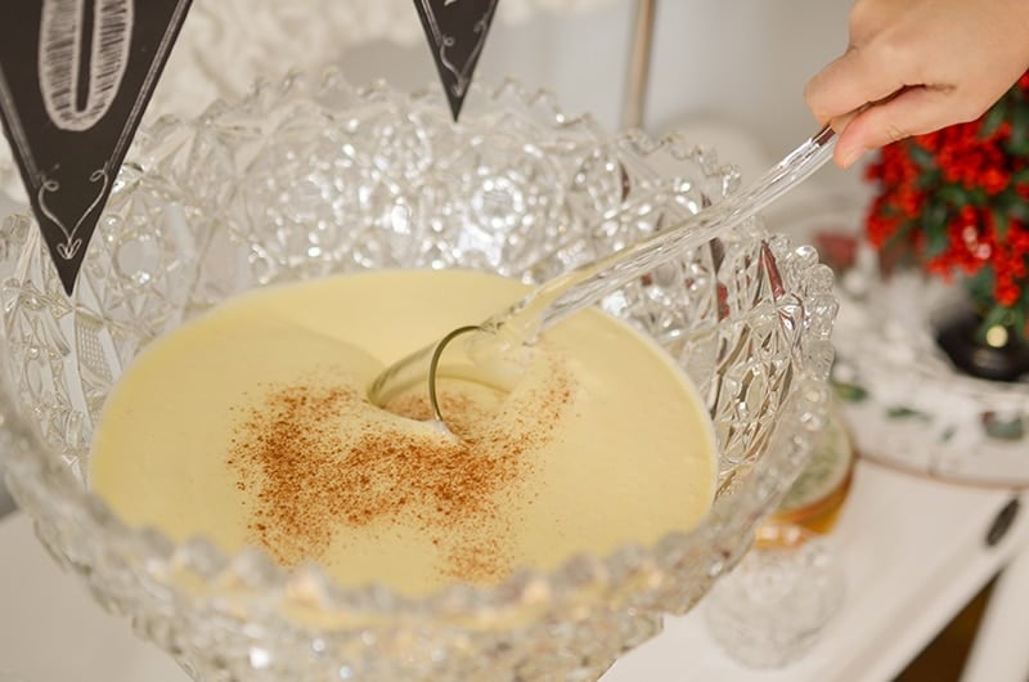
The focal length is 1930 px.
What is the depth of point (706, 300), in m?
0.818
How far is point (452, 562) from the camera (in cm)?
67.6
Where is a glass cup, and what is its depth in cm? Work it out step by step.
Location: (776, 599)
Edge pixels: (729, 656), (823, 538)
Apparent size = sqrt((823 - 729)**2 + (656 - 538)**2) = 151 px
True size ~ 6.9 cm
Depth = focal length * true size / apparent size = 1930 * 6.9 / 151 = 88.2 cm
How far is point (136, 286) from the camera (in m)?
0.794
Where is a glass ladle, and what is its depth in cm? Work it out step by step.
Location: (600, 277)
Edge pixels: (372, 400), (831, 149)
Apparent size = sqrt((831 - 372)**2 + (400 - 149)**2) = 523 px
True size ~ 20.6 cm
Depth = focal length * true size / apparent size = 1930 * 20.6 / 523 = 76.0 cm
